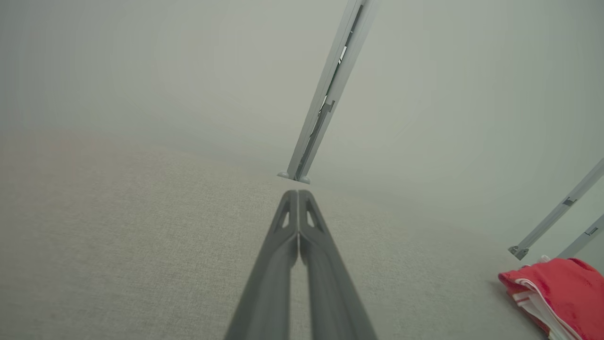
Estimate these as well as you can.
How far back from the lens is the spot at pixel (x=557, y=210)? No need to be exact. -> Approx. 90 centimetres.
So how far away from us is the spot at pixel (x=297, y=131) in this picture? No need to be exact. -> Approx. 74 centimetres.
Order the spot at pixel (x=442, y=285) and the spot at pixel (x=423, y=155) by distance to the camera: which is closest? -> The spot at pixel (x=442, y=285).
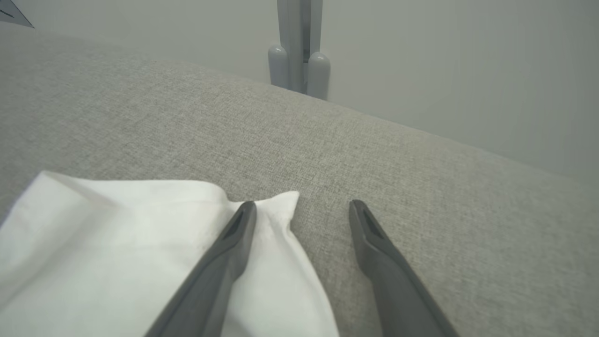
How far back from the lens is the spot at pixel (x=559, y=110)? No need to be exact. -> Approx. 28 centimetres.
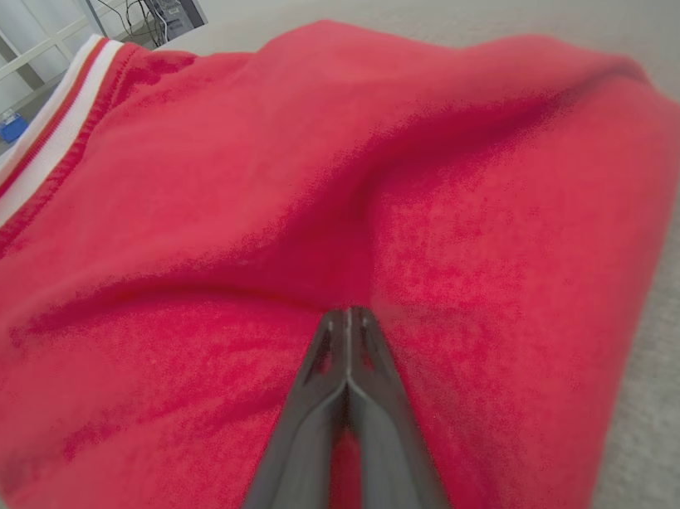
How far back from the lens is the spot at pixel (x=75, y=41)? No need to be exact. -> Approx. 180 centimetres.
